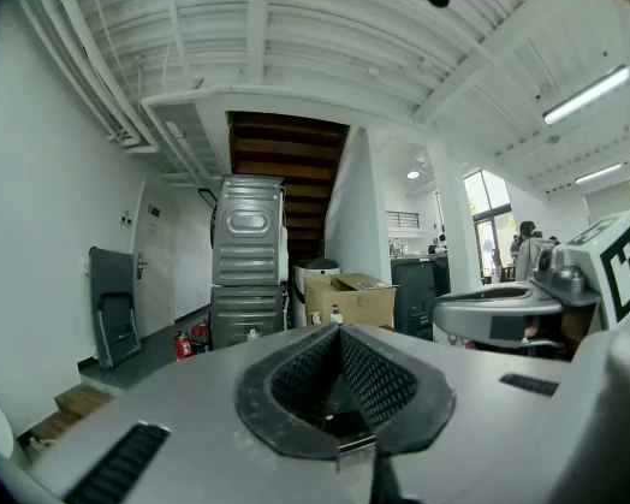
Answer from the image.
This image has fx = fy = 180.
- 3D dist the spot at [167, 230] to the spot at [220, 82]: 246 centimetres.
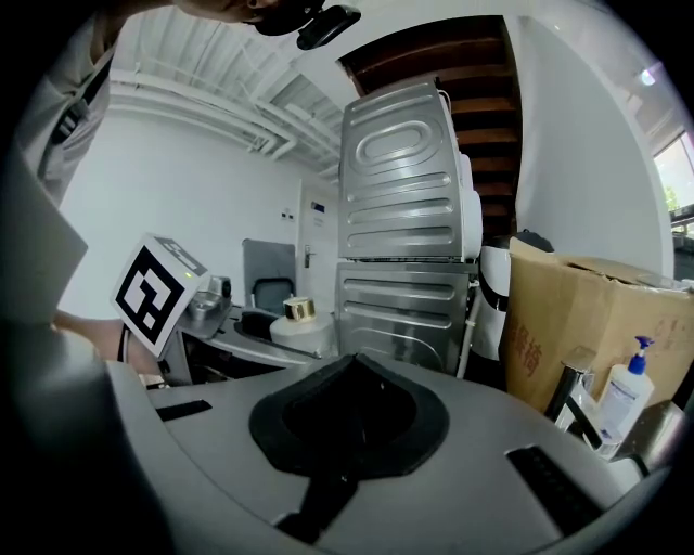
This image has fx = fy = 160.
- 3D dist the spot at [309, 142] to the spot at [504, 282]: 244 centimetres.
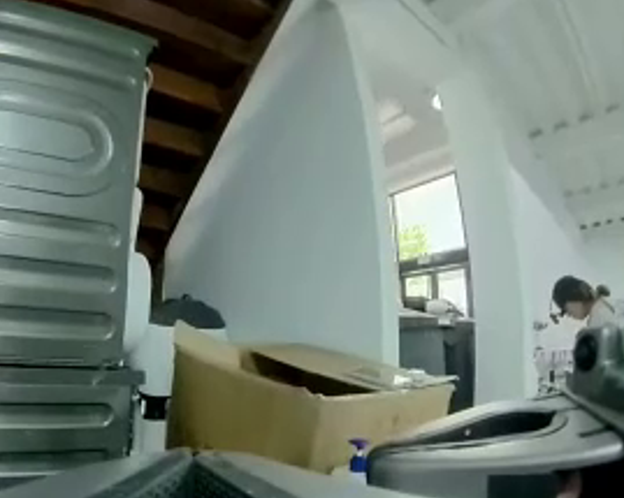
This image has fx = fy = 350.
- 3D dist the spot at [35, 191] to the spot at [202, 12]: 133 centimetres.
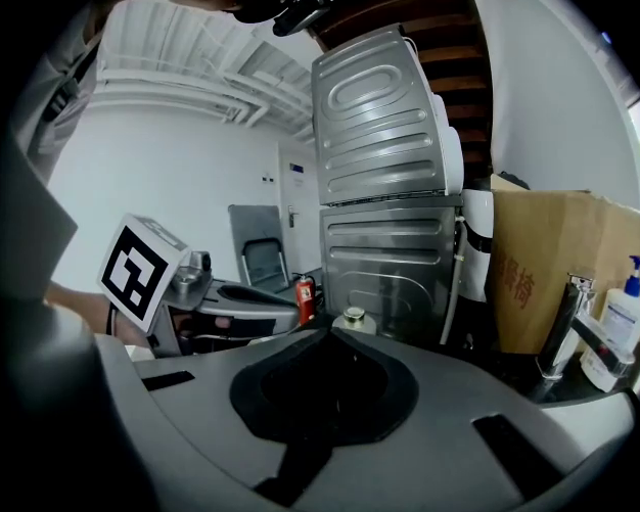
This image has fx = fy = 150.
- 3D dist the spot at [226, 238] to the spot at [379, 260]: 165 centimetres.
